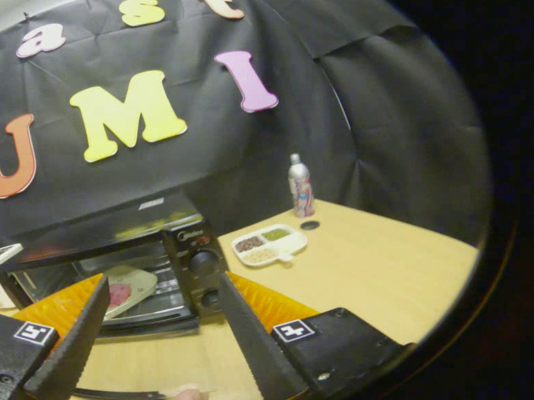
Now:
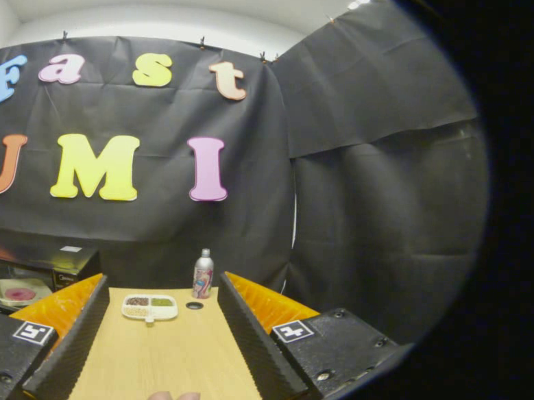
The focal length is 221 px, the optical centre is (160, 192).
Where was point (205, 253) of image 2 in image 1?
[295, 159]
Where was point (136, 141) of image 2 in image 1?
[159, 73]
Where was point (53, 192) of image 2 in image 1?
[88, 157]
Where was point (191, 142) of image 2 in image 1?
[218, 58]
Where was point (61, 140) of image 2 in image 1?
[73, 100]
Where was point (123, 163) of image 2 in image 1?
[155, 97]
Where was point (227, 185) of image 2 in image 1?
[274, 91]
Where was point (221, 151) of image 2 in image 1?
[251, 60]
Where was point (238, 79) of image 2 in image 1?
[229, 3]
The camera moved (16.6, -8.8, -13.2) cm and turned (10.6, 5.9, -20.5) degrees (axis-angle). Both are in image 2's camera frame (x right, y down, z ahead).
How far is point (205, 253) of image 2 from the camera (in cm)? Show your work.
In image 1: (295, 159)
Lens distortion: too large to triangulate
Estimated depth ≈ 69.3 cm
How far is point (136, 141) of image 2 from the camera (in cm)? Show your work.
In image 1: (159, 73)
Lens distortion: too large to triangulate
Estimated depth ≈ 87.6 cm
